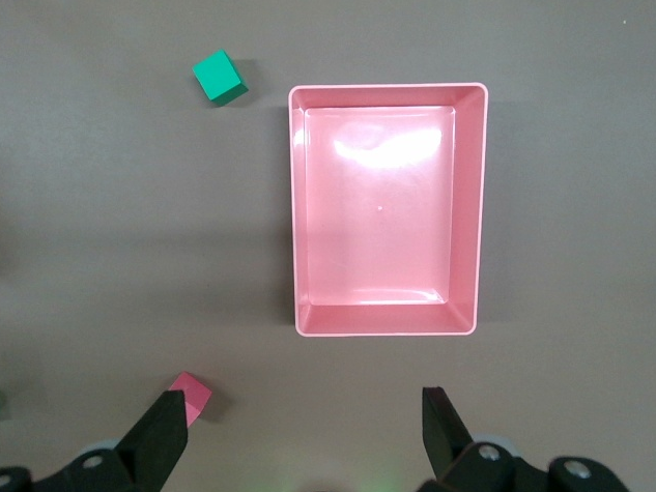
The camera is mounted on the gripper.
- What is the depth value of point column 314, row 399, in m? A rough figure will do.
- approximately 0.67 meters
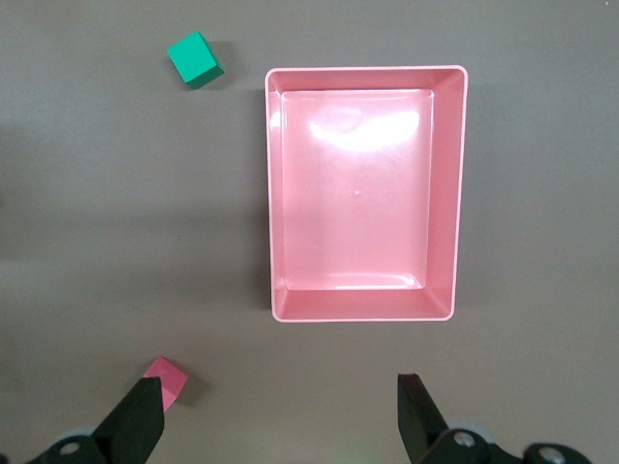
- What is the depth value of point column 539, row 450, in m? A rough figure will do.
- approximately 0.10 meters
